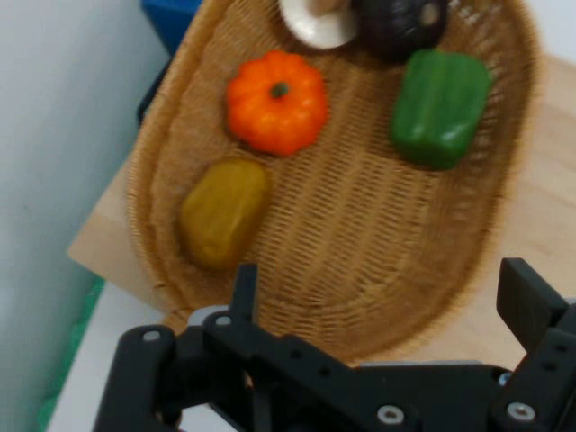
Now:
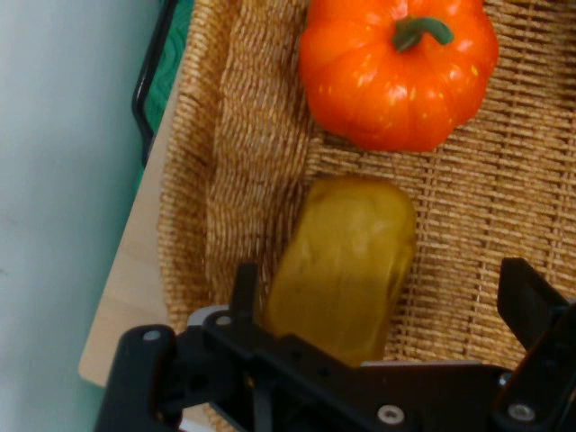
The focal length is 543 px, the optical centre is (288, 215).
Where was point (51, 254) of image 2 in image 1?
[59, 212]
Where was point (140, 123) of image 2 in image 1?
[139, 121]
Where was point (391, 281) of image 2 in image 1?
[244, 207]
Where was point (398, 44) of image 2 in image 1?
[272, 93]
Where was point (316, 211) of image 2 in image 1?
[216, 167]
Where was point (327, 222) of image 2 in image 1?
[220, 173]
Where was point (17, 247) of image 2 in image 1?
[40, 197]
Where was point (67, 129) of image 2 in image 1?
[93, 132]
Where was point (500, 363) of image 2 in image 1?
[306, 280]
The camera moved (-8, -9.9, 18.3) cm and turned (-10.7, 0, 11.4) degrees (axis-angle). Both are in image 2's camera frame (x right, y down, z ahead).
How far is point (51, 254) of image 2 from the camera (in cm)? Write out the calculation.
In image 1: (59, 212)
Lens distortion: small
Corrected for the turn = (59, 212) rotated by (10.7, 0, -11.4) degrees = (50, 156)
Disparity in y = 156 - 254 = -98 px
Pixels from centre = 156 - 215 = -59 px
Depth = (focal length * move down - pixels from centre * move ahead) / disparity = (543 * (-9.9) - (-59) * 18.3) / (-98) = (-5375.7 - (-1079.7)) / (-98) = -4296 / (-98) = 43.8 cm
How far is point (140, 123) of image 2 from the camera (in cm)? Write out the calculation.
In image 1: (139, 121)
Lens distortion: small
Corrected for the turn = (139, 121) rotated by (10.7, 0, -11.4) degrees = (105, 46)
Disparity in y = 46 - 123 = -77 px
Pixels from centre = 46 - 215 = -169 px
Depth = (focal length * move down - pixels from centre * move ahead) / disparity = (543 * (-9.9) - (-169) * 18.3) / (-77) = (-5375.7 - (-3092.7)) / (-77) = -2283 / (-77) = 29.6 cm
